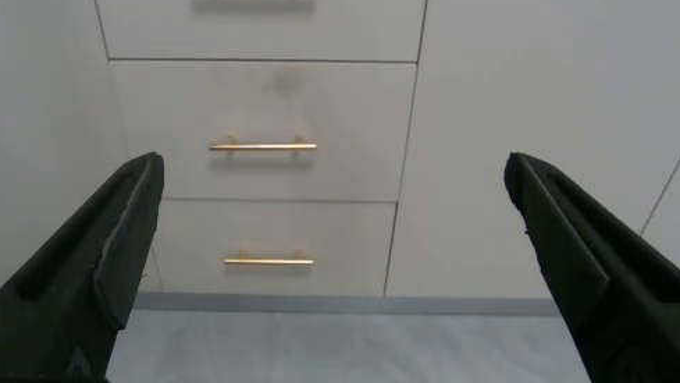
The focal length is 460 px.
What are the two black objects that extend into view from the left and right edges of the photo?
The gripper's fingers

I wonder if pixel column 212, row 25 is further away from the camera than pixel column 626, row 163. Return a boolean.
False

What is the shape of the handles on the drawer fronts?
The handles are straight, slender horizontal bars.

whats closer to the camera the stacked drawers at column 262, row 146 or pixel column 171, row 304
The stacked drawers at column 262, row 146, it seems.

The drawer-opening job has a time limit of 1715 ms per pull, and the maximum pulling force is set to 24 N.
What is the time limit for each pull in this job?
1715 ms

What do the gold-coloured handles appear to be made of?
Metal, possibly brass

